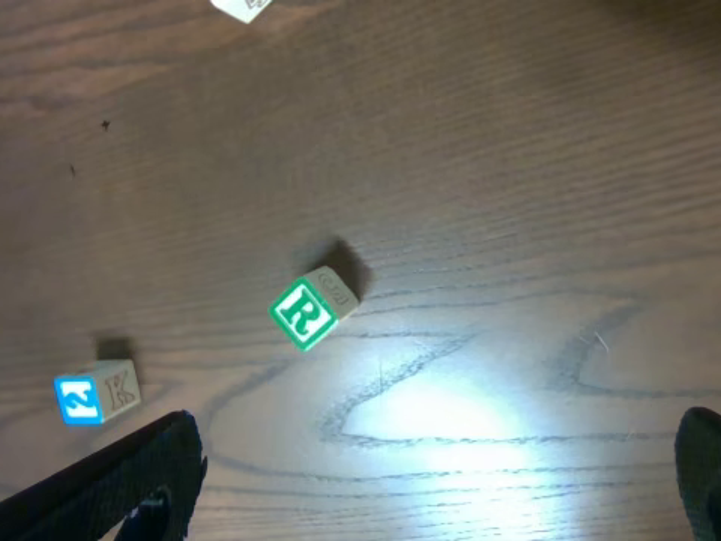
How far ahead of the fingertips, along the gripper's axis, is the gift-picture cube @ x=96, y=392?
Approx. 0.155 metres

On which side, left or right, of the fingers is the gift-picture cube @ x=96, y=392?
Left

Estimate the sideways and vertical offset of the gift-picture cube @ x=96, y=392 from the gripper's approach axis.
Left by 0.198 metres, down by 0.114 metres

